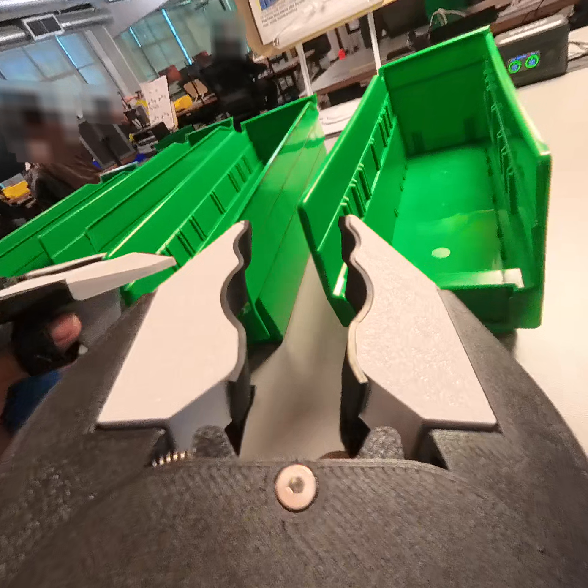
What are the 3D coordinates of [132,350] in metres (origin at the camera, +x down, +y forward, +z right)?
(0.012, 0.078, -0.036)

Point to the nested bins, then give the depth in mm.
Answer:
[177, 199], 291 mm

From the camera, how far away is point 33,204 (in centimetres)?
326.2

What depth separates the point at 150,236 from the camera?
0.261 meters

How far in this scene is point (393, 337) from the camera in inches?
3.24

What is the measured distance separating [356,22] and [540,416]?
3194 mm

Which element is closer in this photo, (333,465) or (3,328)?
(333,465)

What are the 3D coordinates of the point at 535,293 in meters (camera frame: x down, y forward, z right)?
(-0.002, 0.143, 0.101)

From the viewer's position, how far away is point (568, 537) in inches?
2.13

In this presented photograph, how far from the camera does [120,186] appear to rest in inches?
16.67

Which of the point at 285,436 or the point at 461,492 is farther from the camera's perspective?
the point at 285,436

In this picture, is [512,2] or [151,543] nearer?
[151,543]

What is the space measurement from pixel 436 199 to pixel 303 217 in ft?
0.617

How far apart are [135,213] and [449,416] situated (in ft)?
1.322

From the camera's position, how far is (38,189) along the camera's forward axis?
2.162m

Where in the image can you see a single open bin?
(445, 190)

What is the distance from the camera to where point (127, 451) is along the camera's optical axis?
0.062 meters

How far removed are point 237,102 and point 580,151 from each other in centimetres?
426.2

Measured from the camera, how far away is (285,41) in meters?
0.579
